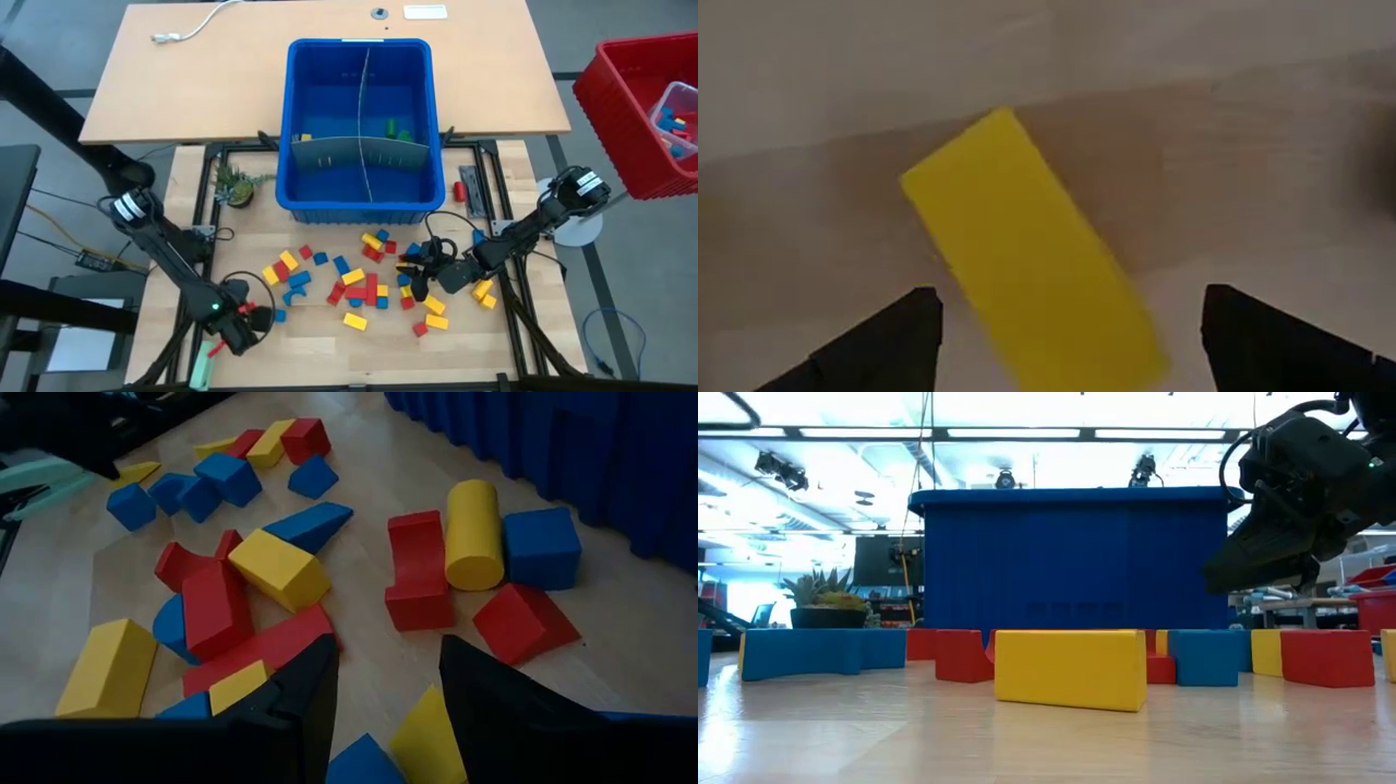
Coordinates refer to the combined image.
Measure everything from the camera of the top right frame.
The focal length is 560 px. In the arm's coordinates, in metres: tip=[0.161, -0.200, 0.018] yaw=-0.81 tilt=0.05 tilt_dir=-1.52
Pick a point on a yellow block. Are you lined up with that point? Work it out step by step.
Yellow block: at (1031, 265)
Where the gripper would land: (1069, 293)
Gap right in the image: about -0.009 m
Gap up in the image: about 0.004 m
Image right, in the arm's axes = (cos(yaw), sin(yaw)) = (cos(-0.81), sin(-0.81)) = (0.689, -0.724)
Image up, in the arm's axes = (-sin(yaw), cos(yaw)) = (0.724, 0.689)
Move = gap right * image right + gap up * image up = -0.009 * (0.689, -0.724) + 0.004 * (0.724, 0.689) = (-0.003, 0.009) m
New position = tip + move = (0.161, -0.200) + (-0.003, 0.009) = (0.158, -0.191) m
Distance to move = sqrt((-0.003)^2 + 0.009^2) = 0.009 m
Lined up (within 0.02 m)? 0.009 < 0.02, so yes
